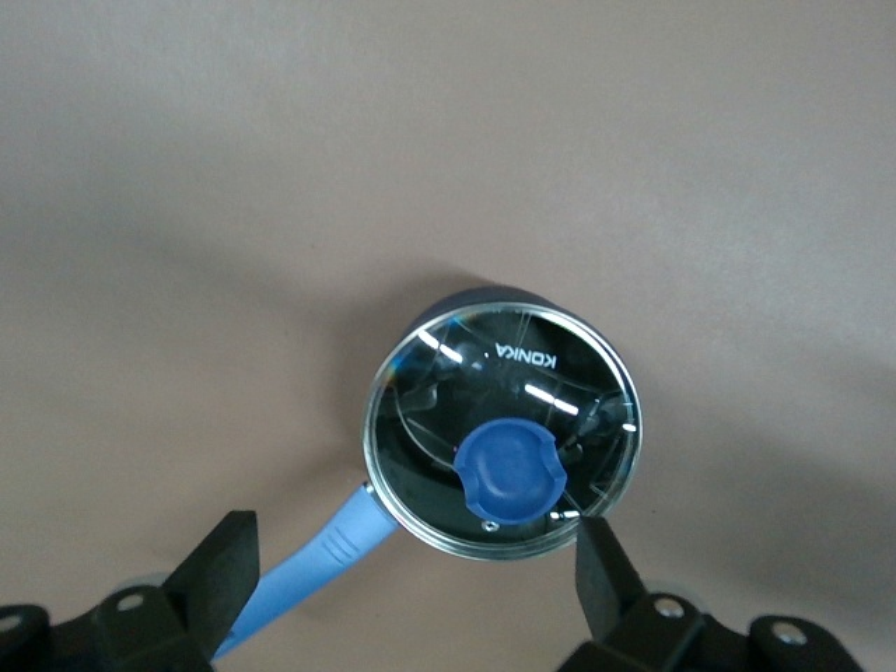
Which one is farther, camera-wise: the blue handle or the blue knob?
Answer:
the blue handle
Width of the blue knob please. (in cm) Round it.
Answer:
~5 cm
Planning a pinch grasp: is the lid @ (501,423) narrower than the 24 cm finger gap? True or false?
Answer:
true
